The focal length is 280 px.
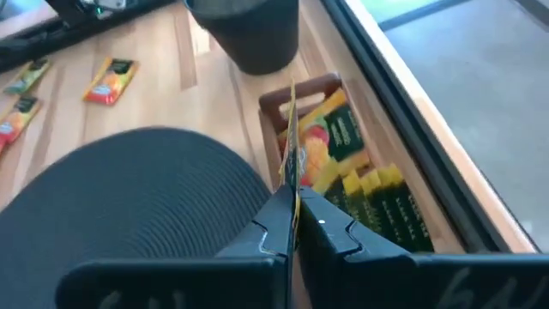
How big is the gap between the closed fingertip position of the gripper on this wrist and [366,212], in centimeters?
7.7

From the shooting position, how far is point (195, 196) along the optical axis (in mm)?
278

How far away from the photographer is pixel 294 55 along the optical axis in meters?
0.331

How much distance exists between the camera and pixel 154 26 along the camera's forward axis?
0.442m

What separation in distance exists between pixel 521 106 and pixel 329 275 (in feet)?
4.526

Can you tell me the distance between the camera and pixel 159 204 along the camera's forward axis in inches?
11.16

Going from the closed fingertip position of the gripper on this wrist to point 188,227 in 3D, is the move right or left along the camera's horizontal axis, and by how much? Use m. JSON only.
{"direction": "left", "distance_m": 0.089}

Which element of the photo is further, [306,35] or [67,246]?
[306,35]

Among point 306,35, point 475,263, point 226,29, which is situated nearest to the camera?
point 475,263

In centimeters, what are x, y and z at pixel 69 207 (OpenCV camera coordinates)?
(-22.5, 5.9, 31.0)

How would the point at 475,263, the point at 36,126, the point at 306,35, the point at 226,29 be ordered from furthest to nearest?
the point at 36,126 > the point at 306,35 > the point at 226,29 > the point at 475,263

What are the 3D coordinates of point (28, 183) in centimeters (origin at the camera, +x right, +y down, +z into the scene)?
(-30.3, 3.6, 34.6)

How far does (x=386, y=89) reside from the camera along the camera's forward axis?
26.3 cm

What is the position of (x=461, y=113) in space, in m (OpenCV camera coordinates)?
(0.754, -0.161, 1.105)

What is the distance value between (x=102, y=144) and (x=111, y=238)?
0.125 m

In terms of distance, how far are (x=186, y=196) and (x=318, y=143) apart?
14.4 centimetres

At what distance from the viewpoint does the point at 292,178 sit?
0.102m

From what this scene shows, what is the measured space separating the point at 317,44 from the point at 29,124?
16.59 inches

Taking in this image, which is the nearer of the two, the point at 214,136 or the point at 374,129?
the point at 374,129

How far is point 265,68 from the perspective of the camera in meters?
0.319

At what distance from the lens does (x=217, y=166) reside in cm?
28.8

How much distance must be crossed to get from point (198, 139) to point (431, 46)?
136.2 cm

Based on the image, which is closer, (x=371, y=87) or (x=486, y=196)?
(x=486, y=196)

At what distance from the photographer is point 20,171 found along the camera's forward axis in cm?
36.0

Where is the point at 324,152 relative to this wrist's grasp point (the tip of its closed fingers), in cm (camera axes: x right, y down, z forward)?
(3.0, -2.0, 10.7)

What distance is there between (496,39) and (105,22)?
4.934ft

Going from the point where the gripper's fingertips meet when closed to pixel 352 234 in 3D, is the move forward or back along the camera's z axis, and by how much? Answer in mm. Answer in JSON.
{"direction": "back", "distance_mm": 42}
